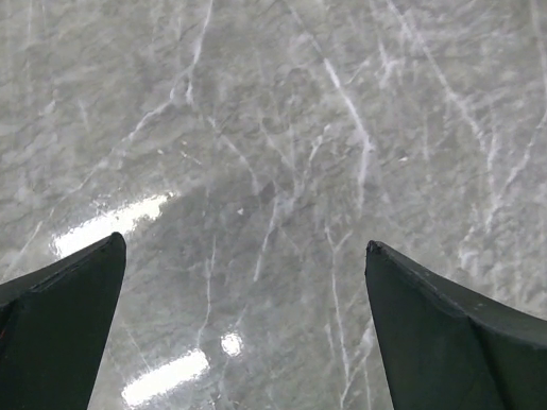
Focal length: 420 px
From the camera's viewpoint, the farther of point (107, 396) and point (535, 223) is point (535, 223).
